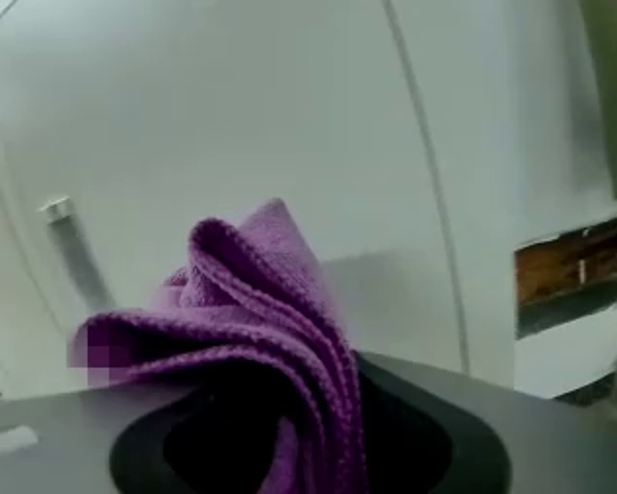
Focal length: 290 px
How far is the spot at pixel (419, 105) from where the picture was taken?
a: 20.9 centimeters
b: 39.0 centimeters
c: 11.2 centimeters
c
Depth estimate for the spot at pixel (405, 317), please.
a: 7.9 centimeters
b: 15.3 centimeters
b
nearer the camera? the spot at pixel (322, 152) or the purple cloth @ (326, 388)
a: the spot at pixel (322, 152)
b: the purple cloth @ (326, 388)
b
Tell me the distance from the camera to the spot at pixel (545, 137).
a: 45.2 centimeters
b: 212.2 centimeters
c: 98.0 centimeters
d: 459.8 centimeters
a
